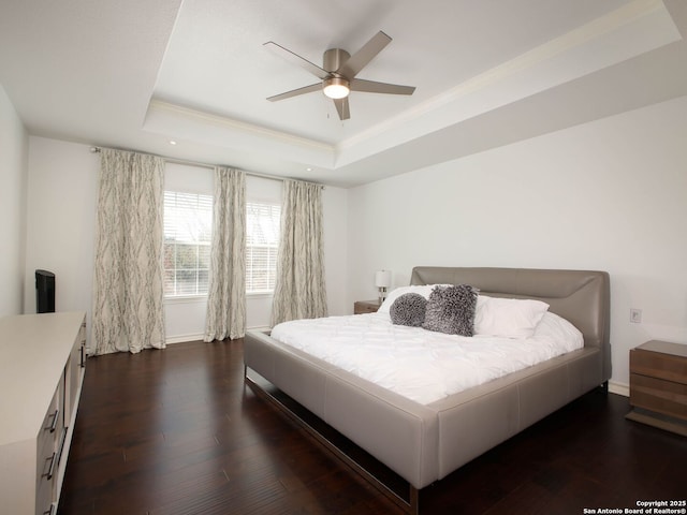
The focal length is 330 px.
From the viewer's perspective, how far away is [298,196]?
539 centimetres

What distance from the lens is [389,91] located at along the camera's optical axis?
7.96 ft

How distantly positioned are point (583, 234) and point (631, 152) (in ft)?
2.48

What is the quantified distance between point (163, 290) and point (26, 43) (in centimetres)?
280

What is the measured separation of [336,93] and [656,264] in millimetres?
2887

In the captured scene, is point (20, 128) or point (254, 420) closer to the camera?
point (254, 420)

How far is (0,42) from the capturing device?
2039 mm

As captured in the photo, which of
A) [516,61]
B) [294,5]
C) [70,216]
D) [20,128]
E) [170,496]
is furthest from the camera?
[70,216]

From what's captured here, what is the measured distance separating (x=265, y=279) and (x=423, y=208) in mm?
2666

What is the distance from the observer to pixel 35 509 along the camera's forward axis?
912mm

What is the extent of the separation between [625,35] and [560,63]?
361 mm

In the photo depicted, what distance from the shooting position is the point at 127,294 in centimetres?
404

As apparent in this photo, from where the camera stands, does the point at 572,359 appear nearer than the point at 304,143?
Yes

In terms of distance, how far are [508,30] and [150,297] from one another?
14.9ft

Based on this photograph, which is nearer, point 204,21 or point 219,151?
point 204,21

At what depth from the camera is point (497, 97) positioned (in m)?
2.74

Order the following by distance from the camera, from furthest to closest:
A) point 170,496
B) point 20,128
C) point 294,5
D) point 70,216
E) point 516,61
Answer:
point 70,216 → point 20,128 → point 516,61 → point 294,5 → point 170,496

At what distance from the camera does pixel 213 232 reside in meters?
4.61

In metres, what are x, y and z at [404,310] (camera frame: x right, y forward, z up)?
(0.58, 3.14, -0.51)

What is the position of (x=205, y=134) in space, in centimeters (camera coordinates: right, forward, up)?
(-158, 377, 140)

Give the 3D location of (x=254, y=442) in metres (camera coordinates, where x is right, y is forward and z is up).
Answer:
(-0.56, 2.09, -1.17)

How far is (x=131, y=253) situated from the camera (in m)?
4.04

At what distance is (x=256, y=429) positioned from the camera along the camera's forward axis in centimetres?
225
